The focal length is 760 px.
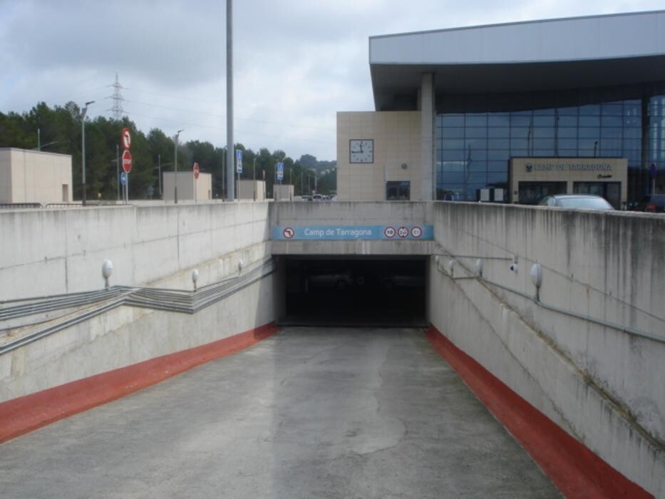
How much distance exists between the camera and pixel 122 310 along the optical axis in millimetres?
12781

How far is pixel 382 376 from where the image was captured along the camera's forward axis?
15.8m

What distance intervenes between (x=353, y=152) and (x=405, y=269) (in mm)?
9187

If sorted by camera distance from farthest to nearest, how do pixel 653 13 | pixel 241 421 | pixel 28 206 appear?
pixel 653 13, pixel 28 206, pixel 241 421

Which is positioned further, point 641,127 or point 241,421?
point 641,127

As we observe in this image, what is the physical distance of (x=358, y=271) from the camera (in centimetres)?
4941

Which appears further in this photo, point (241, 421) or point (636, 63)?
point (636, 63)

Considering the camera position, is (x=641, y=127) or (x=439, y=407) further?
(x=641, y=127)

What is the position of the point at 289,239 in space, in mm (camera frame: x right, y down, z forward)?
(-1603, -387, 28438)

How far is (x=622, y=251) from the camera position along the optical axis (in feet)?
25.0

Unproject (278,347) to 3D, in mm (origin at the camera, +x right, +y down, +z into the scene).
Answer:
(-1553, 2810, 21750)

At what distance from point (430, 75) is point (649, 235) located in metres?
33.0

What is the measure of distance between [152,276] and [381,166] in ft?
97.3

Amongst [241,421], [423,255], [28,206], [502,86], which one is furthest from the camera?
[502,86]

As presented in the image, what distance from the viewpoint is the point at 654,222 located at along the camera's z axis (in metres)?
6.89

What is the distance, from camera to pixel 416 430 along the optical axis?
34.2 feet

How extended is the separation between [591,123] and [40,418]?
39208mm

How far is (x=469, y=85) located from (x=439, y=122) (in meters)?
3.12

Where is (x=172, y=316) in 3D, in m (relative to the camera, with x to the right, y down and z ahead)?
(-3.19, 1.33, 15.15)

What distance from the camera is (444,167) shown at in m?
44.2

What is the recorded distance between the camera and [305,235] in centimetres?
2859

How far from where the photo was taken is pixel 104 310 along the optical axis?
39.4 feet

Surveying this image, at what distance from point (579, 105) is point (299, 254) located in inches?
911
